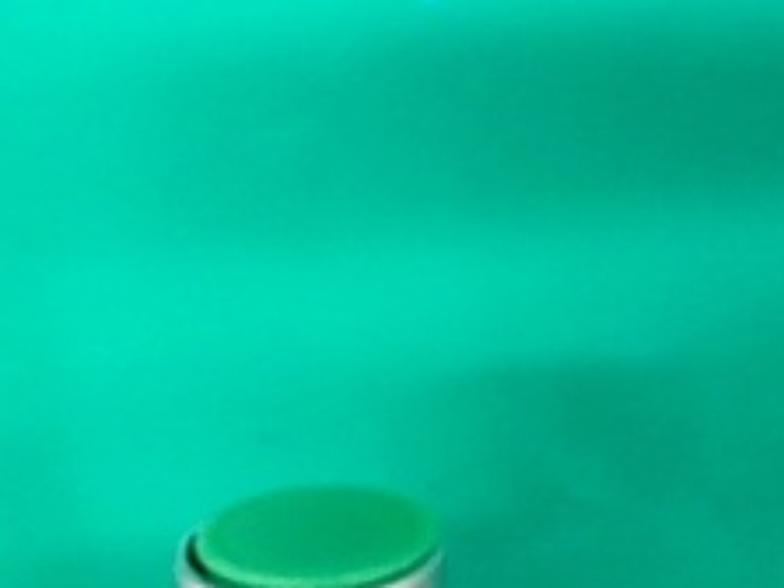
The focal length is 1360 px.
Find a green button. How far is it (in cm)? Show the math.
Position in the image: (309, 540)
Endpoints: (194, 542), (435, 542)
Span in the image = 435 − 194 = 241 px
True span ≈ 2.5 cm
Depth = focal length × true span ÷ span in the image = 1360 × 2.5 ÷ 241 = 14.1 cm
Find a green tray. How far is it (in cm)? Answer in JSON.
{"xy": [782, 50], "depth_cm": 20.5}
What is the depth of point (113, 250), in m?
0.217
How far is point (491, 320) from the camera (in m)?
0.220
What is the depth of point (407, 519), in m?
0.144
